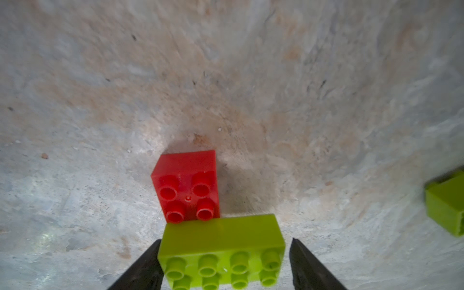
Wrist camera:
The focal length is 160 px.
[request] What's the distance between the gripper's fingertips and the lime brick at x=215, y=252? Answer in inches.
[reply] 0.7
